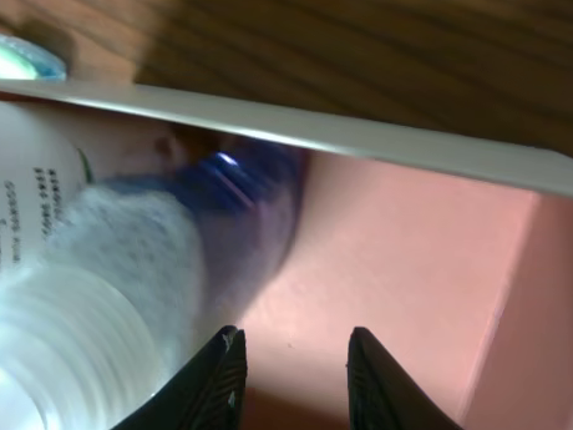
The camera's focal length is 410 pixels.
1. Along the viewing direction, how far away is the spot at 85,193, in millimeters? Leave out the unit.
116
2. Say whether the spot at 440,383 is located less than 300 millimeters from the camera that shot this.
Yes
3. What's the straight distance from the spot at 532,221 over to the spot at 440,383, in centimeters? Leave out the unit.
9.0
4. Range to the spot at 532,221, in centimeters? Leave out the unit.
16.3
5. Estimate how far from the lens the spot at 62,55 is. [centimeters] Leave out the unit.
20.8
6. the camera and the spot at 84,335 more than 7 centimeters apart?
Yes
